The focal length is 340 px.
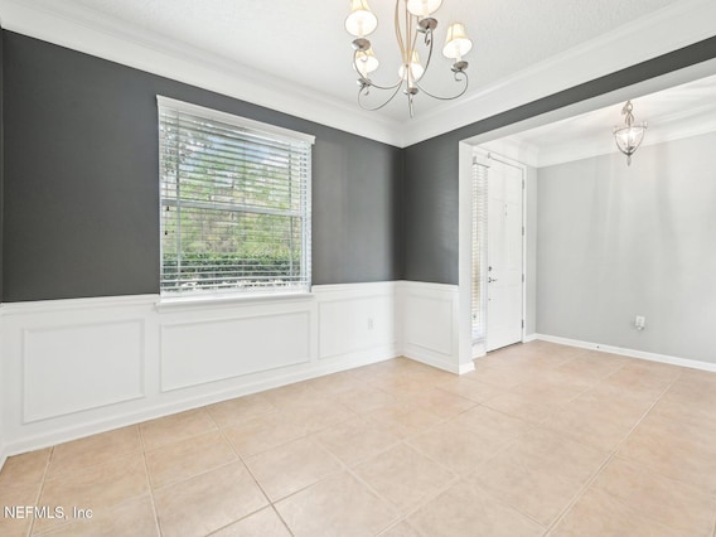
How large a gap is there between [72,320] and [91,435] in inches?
31.4

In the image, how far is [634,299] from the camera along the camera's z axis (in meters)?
4.20

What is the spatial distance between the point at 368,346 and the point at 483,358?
1.44 metres

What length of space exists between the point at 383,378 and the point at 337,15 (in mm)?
3054

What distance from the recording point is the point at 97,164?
7.70ft

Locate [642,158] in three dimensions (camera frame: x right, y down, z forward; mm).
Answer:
(3448, -1342, 4120)

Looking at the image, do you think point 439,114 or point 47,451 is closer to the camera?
point 47,451

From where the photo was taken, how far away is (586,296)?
460 cm

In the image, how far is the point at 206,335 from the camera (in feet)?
9.19

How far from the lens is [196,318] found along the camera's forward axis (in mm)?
2742

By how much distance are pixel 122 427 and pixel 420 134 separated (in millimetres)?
3928

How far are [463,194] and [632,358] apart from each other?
9.66ft

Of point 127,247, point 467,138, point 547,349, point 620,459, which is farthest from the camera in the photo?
point 547,349

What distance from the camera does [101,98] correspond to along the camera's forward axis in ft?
7.74

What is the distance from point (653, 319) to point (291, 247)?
4.32 m

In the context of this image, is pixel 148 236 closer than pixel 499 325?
Yes

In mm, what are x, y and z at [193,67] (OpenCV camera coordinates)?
(-1317, -1609, 2696)

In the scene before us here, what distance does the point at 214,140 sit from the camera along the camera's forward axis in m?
2.83

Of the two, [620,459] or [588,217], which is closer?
[620,459]

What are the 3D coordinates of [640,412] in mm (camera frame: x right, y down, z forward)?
(2232, 1138, 2681)

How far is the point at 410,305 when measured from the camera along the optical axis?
411 cm

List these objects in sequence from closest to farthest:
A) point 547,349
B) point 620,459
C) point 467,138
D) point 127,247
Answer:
point 620,459 < point 127,247 < point 467,138 < point 547,349

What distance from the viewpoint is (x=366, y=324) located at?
3.87 metres
